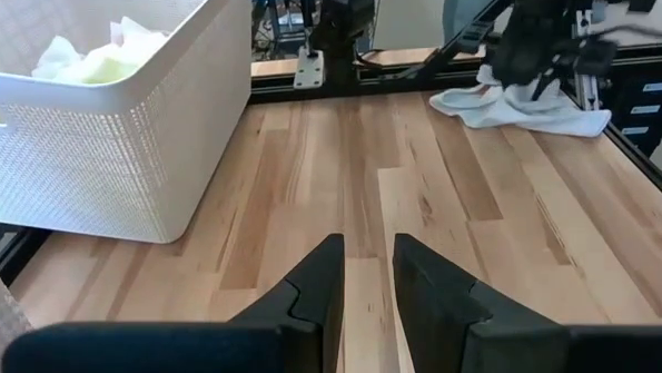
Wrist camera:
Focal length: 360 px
In this image, is point (56, 43) over 0.8 m away from the camera? True or false? Answer: False
How far is point (95, 113) from where the picture was taken (m)? Answer: 0.266
How far would I have to move to get from point (95, 113) to point (367, 52) in a straight line (m)? Answer: 0.585
Tell me how far into the scene point (650, 286) sits, measured from the camera. [m] Answer: 0.316
Depth reading at point (367, 52) (m)? Answer: 0.746
What is the depth value of point (416, 57) (m)? Answer: 0.710
how about point (108, 186), is it farther than 0.23 m from the camera
True or false? Answer: True
If you stretched a string from point (108, 186) straight to point (416, 57), how long would it be (m)? Answer: 0.588
